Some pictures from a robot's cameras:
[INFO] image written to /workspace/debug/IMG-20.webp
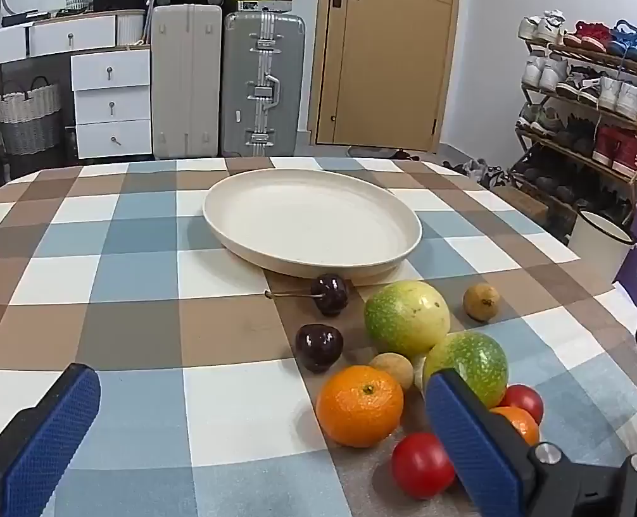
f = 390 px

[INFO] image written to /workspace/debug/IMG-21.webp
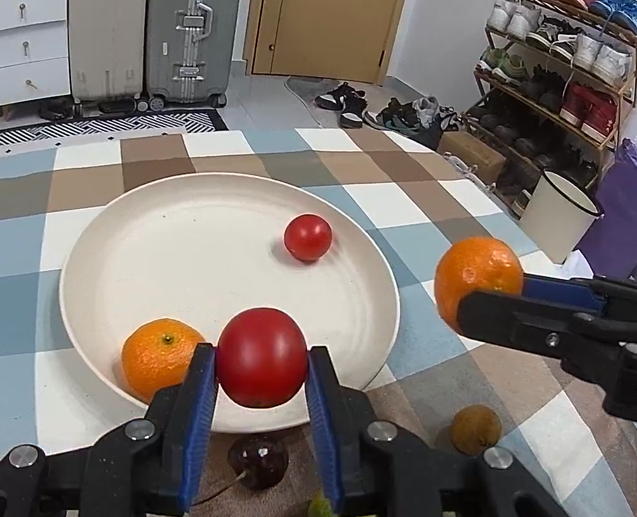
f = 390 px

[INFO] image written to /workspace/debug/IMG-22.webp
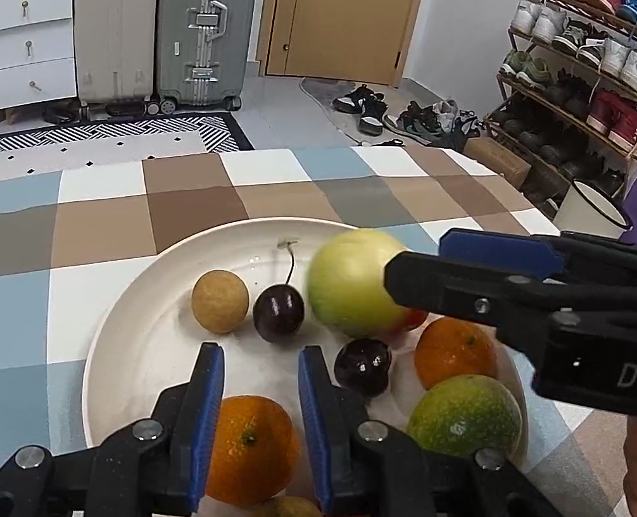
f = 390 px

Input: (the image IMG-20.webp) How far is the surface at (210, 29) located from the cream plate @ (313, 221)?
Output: About 64.8 inches, straight-line.
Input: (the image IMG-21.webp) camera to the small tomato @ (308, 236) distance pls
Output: Roughly 12.6 inches from the viewpoint.
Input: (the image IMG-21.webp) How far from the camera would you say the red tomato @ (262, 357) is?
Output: Depth: 4.4 inches.
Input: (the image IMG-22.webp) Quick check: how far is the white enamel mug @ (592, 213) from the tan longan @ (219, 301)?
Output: Somewhere around 58.1 inches.
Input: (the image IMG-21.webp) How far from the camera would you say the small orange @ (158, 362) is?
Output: Looks like 7.5 inches.
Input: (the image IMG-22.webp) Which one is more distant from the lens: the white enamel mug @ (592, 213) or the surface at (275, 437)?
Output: It would be the white enamel mug @ (592, 213).
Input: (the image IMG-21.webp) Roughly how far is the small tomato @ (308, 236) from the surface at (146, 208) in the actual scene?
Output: Around 5.6 inches.
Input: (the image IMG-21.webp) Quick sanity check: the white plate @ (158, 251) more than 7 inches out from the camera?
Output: yep
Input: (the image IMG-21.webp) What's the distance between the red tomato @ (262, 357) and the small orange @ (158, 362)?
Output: Close to 4.3 inches.
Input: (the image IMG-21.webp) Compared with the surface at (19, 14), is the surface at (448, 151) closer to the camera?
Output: nope
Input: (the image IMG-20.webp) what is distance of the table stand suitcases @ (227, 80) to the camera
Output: The camera is 69.8 inches from the table stand suitcases @ (227, 80).
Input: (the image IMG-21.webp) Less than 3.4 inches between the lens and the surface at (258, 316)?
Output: nope
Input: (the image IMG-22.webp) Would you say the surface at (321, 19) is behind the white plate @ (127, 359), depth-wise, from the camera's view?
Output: yep
